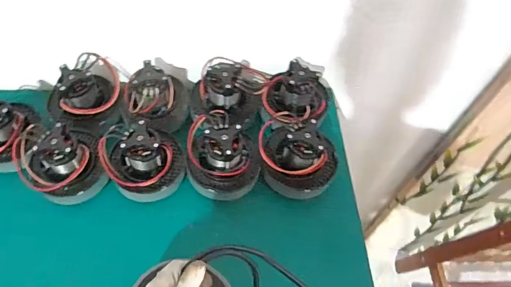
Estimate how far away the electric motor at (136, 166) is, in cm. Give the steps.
Opposite edges: (99, 160), (183, 160)
Real size ≈ 14.1 cm
Size in pixels = 183 - 99 = 84 px
Focal length ≈ 390 px
Distance = focal length * real size / size in pixels = 390 * 14.1 / 84 = 65.5 cm
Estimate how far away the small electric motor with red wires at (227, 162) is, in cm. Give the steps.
Opposite edges: (223, 111), (223, 201)
Real size ≈ 15.0 cm
Size in pixels = 201 - 111 = 90 px
Distance = focal length * real size / size in pixels = 390 * 15.0 / 90 = 65.0 cm
